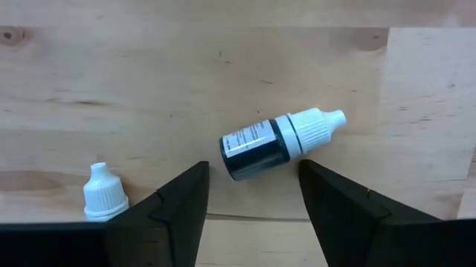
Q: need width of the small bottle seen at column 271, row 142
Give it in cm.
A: 1.6 centimeters.
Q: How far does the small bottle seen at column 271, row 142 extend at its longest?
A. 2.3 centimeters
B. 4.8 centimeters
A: B
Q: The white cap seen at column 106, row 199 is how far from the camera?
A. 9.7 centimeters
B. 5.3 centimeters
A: A
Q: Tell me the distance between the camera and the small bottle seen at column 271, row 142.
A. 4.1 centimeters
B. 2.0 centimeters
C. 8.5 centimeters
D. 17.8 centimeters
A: C
